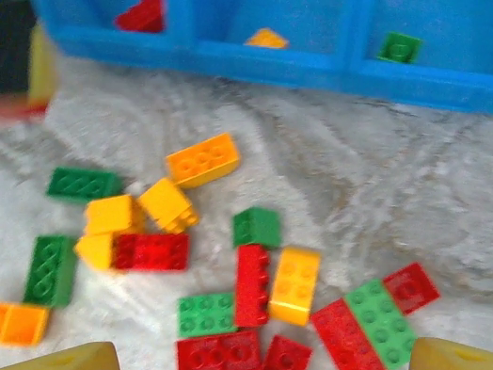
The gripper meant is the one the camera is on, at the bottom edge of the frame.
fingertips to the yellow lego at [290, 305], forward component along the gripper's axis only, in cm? approx. 16.4 centimetres
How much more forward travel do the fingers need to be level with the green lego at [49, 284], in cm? approx. 19.9 centimetres
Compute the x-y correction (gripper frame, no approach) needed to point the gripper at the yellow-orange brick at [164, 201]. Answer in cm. left 8.4 centimetres, down 5.1 centimetres
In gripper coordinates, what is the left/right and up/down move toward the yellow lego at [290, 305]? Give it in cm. right 2.3 centimetres, down 11.4 centimetres
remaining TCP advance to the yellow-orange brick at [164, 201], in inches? approx. 8.9 inches
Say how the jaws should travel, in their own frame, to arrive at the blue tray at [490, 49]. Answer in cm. right 22.6 centimetres, up 7.0 centimetres, forward 32.4 centimetres
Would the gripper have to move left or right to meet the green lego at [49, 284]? left
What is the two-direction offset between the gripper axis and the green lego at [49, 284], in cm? left 18.8 centimetres, down 11.9 centimetres
